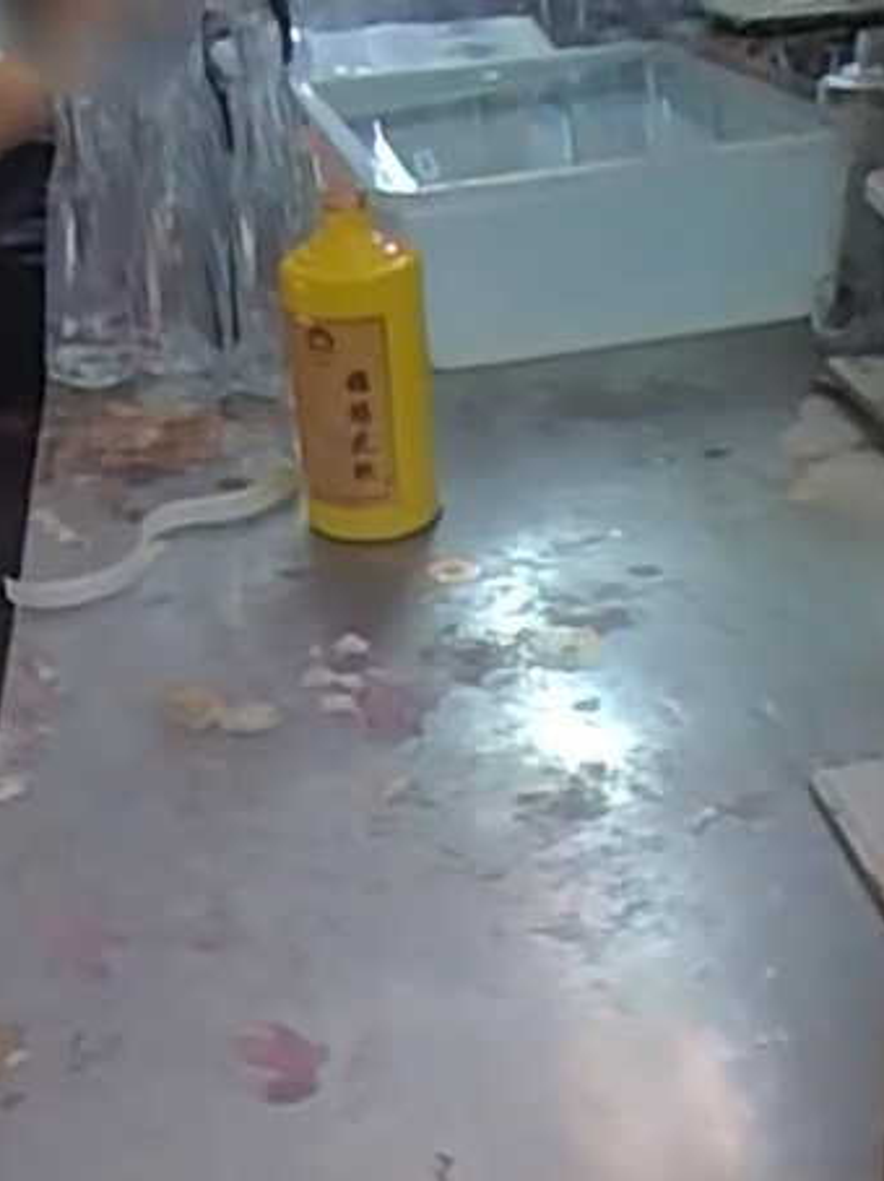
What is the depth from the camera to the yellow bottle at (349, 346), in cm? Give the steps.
Edge pixels: (345, 194), (375, 542)
Actual size across the view ≈ 19.5 cm
Size in the image = √((375 − 345)² + (542 − 194)²) = 349 px
Focal length ≈ 1590 px
Depth = focal length × actual size ÷ size in the image = 1590 × 19.5 ÷ 349 = 88.8 cm
